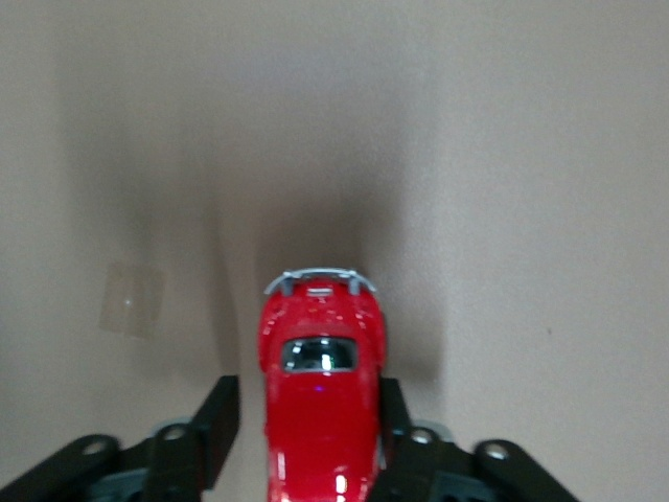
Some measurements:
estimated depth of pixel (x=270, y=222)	6 inches
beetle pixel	(x=320, y=413)
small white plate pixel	no small white plate visible
